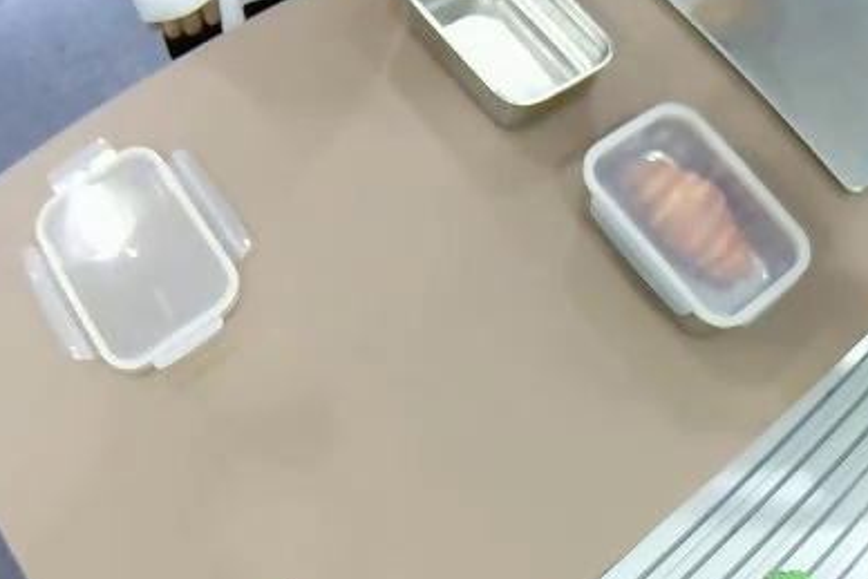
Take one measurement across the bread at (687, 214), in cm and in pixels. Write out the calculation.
True size ≈ 13.7 cm
Endpoints: (644, 159), (740, 280)
Apparent size = √((740 - 644)² + (280 - 159)²) = 154 px
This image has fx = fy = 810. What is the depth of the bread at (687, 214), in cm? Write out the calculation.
Distance = focal length × true size / apparent size = 810 × 13.7 / 154 = 72.1 cm
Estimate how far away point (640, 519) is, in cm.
63.5
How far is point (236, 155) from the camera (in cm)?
66.0
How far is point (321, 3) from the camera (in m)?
0.72
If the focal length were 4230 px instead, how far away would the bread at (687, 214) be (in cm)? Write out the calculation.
Distance = focal length × true size / apparent size = 4230 × 13.7 / 154 = 376.3 cm
